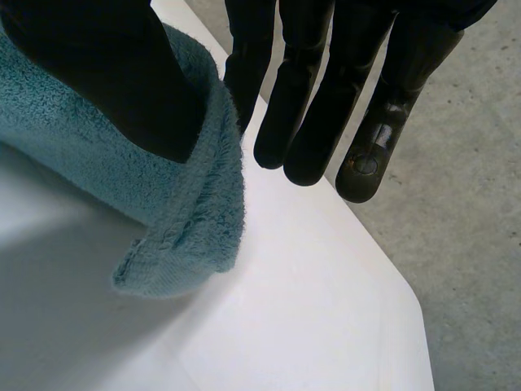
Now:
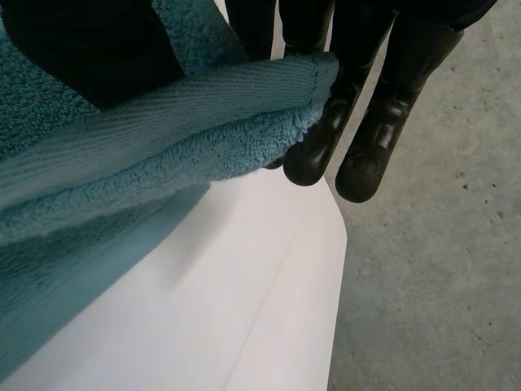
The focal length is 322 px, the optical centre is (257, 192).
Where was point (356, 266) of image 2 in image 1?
[436, 333]
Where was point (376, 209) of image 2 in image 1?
[441, 276]
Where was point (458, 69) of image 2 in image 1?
[481, 150]
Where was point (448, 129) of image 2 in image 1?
[487, 197]
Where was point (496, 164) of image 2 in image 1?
out of view
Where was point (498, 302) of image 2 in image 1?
out of view
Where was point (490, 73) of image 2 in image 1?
[510, 148]
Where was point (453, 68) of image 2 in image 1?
[476, 150]
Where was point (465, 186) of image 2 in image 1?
[520, 244]
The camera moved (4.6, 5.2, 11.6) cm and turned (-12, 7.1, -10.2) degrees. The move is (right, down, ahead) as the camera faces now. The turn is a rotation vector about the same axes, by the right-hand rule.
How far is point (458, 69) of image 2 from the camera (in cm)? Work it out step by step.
Same point in image 1: (481, 150)
Lens distortion: small
Corrected for the turn = (481, 150) rotated by (12, -7.1, 10.2) degrees = (442, 121)
Parallax in y = 121 - 69 = 52 px
Pixels from centre = 121 - 192 = -71 px
Depth = (focal length * move down - pixels from centre * move ahead) / parallax = (322 * 5.2 - (-71) * 11.6) / 52 = (1674.4 - (-823.6)) / 52 = 2498 / 52 = 48.0 cm
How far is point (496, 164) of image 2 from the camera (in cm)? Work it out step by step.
Same point in image 1: out of view, so can't triangulate
Depth ≈ 50.4 cm
